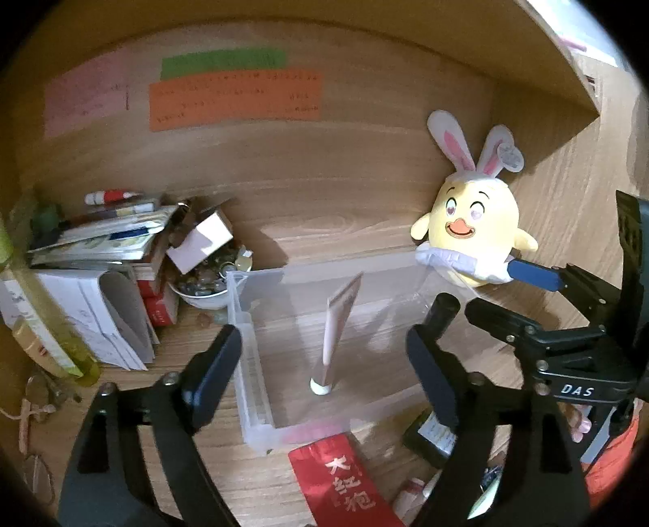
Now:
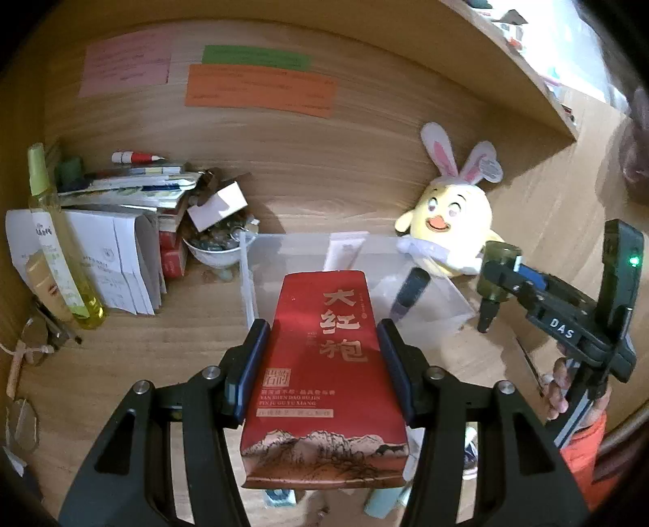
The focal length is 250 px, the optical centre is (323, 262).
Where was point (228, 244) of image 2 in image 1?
[216, 286]
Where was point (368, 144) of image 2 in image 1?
[370, 144]
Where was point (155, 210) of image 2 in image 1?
[120, 263]
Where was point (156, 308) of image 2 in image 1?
[149, 362]
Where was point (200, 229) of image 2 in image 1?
[184, 271]
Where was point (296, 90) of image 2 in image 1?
[274, 92]
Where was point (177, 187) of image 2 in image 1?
[146, 231]
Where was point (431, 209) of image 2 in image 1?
[450, 212]
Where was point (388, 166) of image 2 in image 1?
[396, 167]
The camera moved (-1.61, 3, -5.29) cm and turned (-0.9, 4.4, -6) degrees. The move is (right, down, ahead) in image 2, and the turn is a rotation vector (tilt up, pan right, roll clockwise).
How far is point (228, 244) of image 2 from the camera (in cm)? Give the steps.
Match in image 1: (216, 286)
Lens distortion: too large to triangulate
Depth by eye ≈ 29.1 cm
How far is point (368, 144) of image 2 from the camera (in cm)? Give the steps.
Match in image 1: (370, 144)
Lens distortion: too large to triangulate
Depth by eye ≈ 36.9 cm
